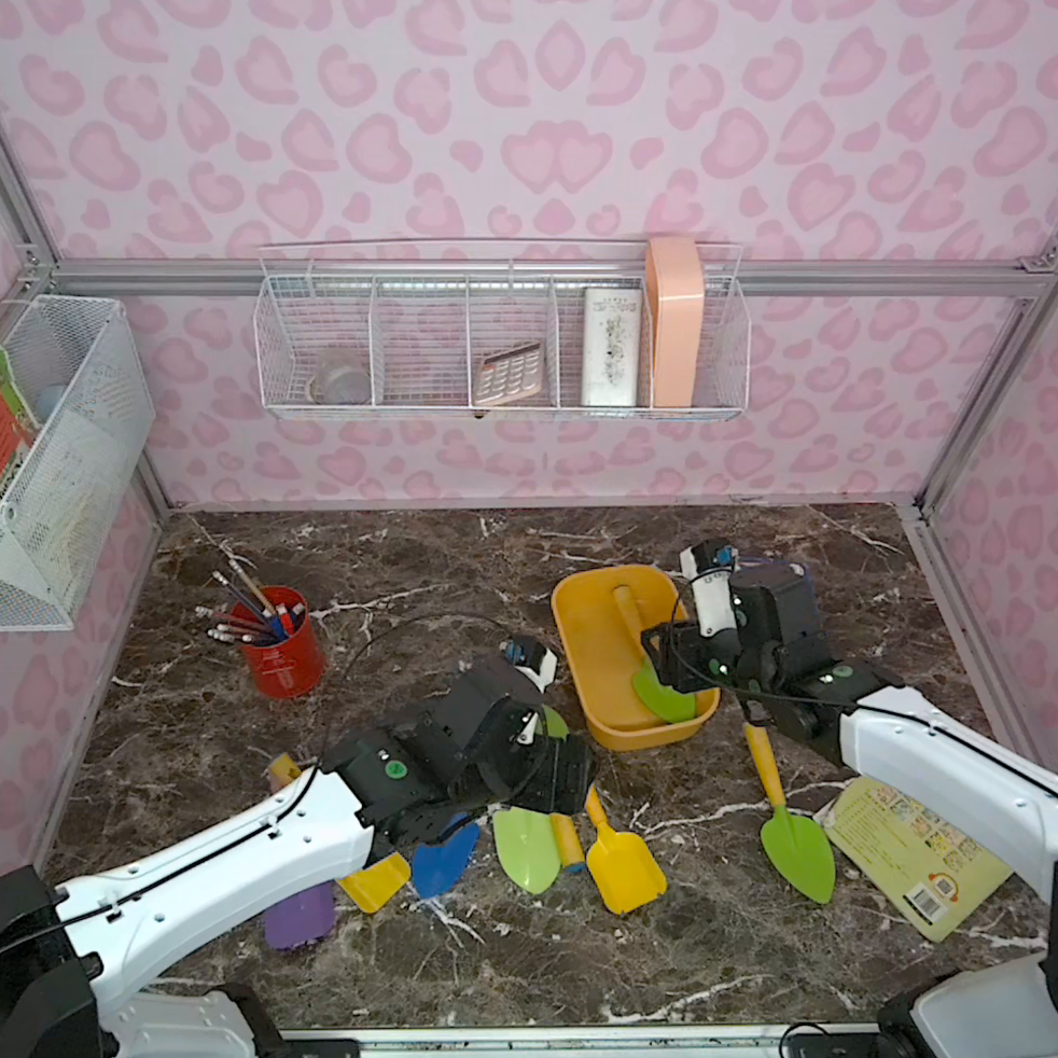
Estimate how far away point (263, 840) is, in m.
0.494
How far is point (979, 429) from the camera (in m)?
1.128
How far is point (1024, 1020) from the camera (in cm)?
53.7
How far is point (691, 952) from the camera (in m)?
0.828
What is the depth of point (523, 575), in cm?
115.0
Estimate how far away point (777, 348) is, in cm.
107.9
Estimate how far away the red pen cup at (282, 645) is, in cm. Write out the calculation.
Actual size ≈ 15.3 cm
Edge pixels: (264, 588), (300, 702)
Apparent size = √((300 − 264)² + (702 − 588)²) = 120 px
Focal length ≈ 810 px
Depth = focal length × actual size ÷ apparent size = 810 × 15.3 ÷ 120 = 103.3 cm
